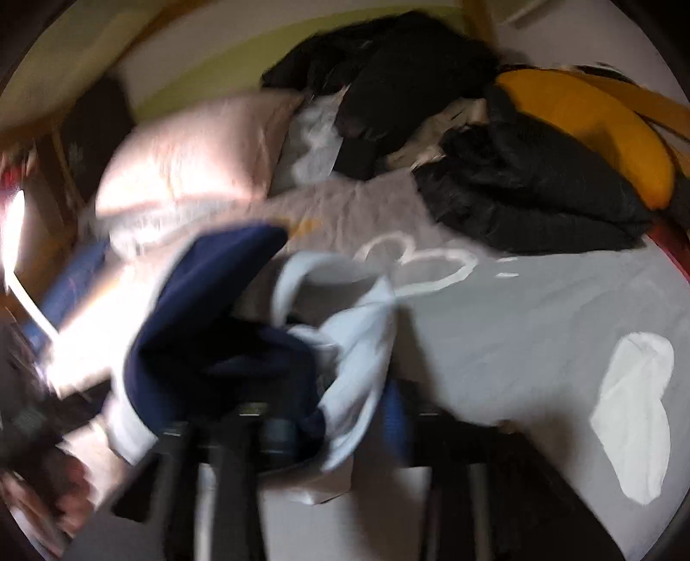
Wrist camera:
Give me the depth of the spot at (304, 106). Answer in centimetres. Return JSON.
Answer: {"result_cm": 63.5}
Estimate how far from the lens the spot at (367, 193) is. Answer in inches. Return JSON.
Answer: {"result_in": 17.9}
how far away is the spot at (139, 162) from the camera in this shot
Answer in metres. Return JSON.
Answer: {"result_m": 0.514}
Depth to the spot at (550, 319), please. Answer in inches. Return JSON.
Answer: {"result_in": 6.4}
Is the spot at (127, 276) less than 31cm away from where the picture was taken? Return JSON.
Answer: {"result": false}
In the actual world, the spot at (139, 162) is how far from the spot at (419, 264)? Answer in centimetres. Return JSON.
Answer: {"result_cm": 77.6}
